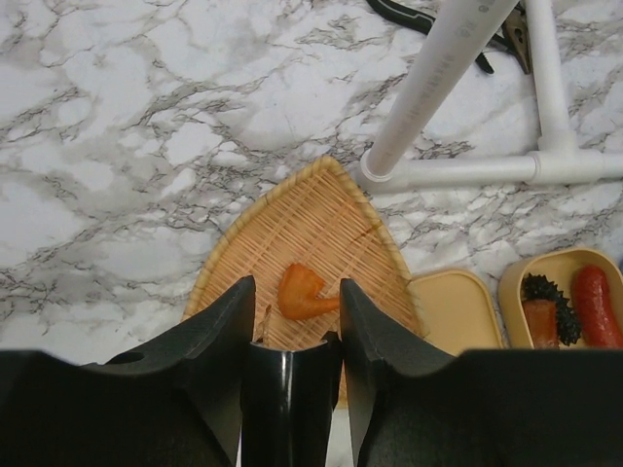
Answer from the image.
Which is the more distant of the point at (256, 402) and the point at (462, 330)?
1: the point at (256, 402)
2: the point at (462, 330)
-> 2
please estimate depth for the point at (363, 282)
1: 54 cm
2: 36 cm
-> 2
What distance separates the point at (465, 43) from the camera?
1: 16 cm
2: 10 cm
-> 1
